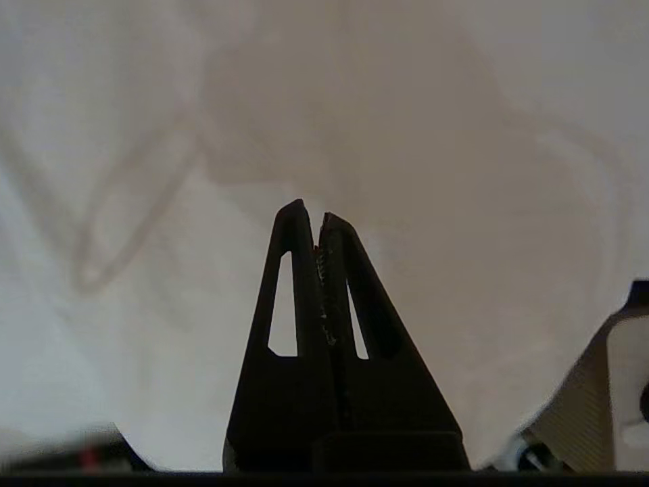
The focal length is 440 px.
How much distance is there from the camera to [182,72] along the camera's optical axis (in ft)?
0.714

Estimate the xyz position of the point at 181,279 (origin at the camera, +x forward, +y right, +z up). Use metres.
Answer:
(0.243, -0.082, -0.021)

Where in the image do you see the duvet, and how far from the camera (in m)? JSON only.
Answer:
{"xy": [52, 203], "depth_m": 0.221}

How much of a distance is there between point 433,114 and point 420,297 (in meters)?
0.110

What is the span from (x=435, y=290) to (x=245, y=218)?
12.7 centimetres

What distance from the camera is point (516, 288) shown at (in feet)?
0.967

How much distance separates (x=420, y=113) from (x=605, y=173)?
0.130 meters

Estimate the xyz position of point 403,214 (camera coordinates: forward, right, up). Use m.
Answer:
(0.261, 0.045, 0.017)

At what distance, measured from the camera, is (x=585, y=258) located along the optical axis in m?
0.302

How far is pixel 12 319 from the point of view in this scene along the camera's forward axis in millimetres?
233

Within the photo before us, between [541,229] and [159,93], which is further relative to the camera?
[541,229]

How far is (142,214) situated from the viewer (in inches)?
9.09

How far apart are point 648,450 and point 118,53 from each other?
20.69 inches

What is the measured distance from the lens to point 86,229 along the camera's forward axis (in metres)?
0.228

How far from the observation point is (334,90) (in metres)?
0.231

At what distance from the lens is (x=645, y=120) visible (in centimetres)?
27.4
